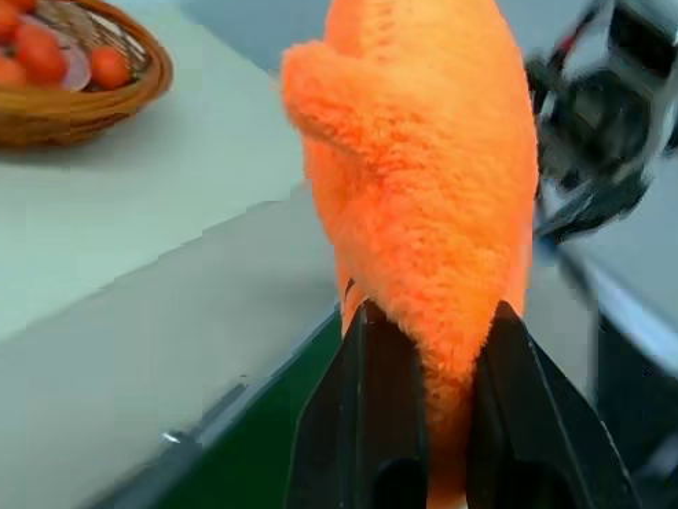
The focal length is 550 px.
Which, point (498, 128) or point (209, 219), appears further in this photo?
point (209, 219)

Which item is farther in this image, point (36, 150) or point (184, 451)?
point (36, 150)

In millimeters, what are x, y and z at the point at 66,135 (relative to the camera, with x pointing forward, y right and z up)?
(428, -207, 90)

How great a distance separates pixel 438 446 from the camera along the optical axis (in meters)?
0.068

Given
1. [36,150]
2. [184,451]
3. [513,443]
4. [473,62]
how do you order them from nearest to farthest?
[513,443], [473,62], [184,451], [36,150]

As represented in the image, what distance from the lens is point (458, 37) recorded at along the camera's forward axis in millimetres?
85

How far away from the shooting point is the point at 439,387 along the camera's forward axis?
66 millimetres

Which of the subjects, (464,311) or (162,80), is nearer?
(464,311)

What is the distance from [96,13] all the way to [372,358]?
59.7 cm

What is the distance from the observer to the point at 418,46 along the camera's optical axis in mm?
80

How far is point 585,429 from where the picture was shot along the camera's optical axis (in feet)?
0.199

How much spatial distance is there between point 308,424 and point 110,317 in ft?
1.079

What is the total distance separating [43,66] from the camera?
18.24 inches

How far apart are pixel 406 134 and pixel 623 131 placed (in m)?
0.241

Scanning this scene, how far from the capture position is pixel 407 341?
6.7 cm

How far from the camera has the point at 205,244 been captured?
44.8cm

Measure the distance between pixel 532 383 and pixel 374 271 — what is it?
2.4cm

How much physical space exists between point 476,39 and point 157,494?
0.213m

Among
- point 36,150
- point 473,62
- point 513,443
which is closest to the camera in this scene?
point 513,443

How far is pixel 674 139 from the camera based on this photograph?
0.873ft

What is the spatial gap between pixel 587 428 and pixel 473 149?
3.8cm

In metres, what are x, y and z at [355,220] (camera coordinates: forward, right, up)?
(0.074, 0.002, 0.004)

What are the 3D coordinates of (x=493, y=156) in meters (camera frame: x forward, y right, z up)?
(0.074, 0.021, 0.013)
